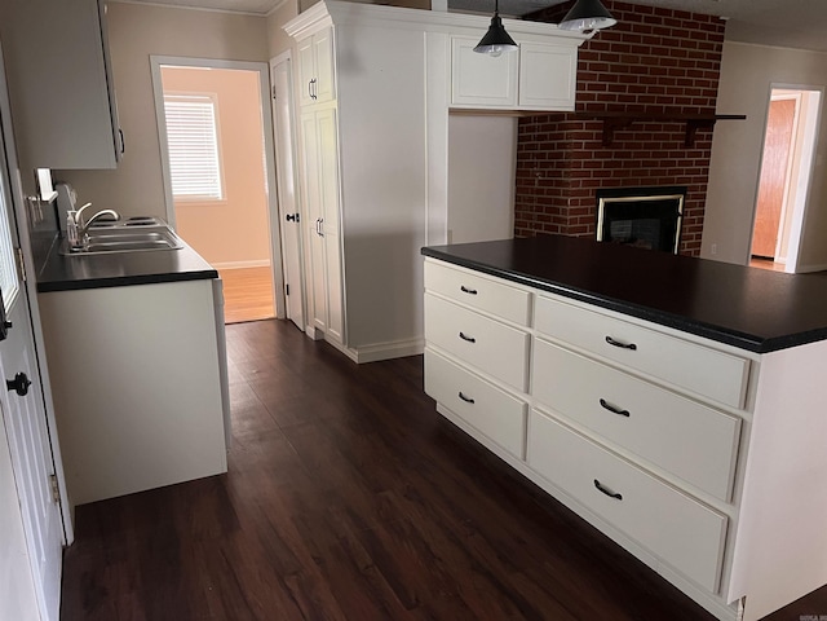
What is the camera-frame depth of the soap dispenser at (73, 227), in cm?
291.4
